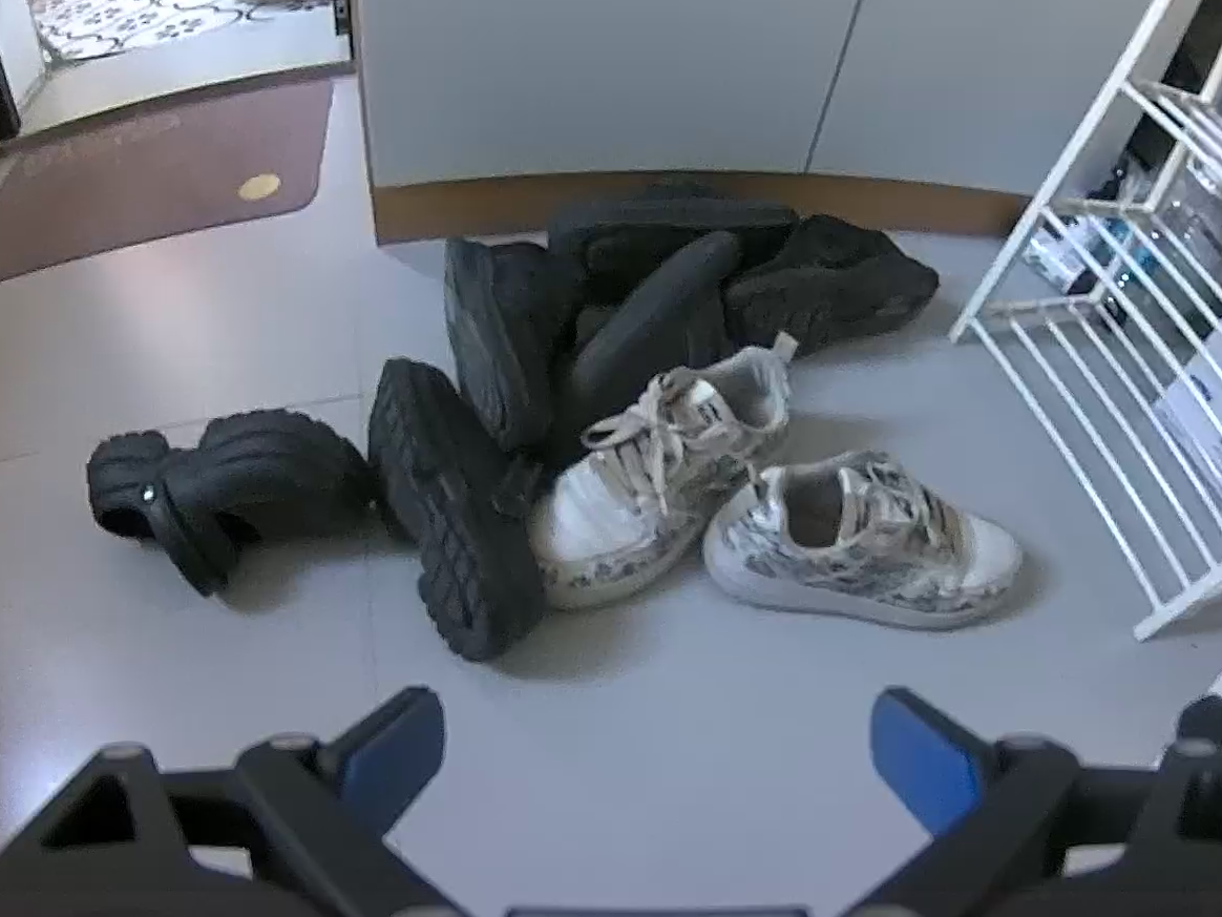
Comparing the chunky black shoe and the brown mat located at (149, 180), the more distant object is the brown mat.
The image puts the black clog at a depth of 20.4 inches.
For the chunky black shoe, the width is 4.4 inches.
